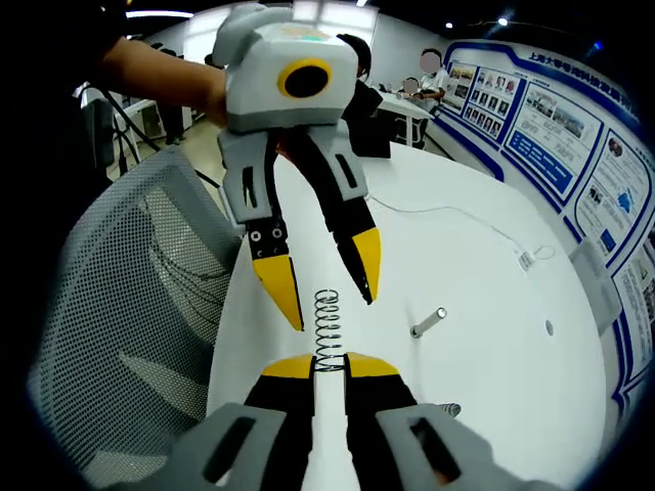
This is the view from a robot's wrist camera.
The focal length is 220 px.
(1) Point (408, 289) and point (446, 233): which of them is farther from the lens?
Solution: Point (446, 233)
(2) From where the camera is, is point (340, 312) the more distant one compared to point (408, 136)?
Solution: No
(3) Which is closer: point (211, 166), point (417, 163)?
Solution: Point (417, 163)
(4) what depth is point (225, 365) at
No need to be exact.
Solution: About 18 centimeters
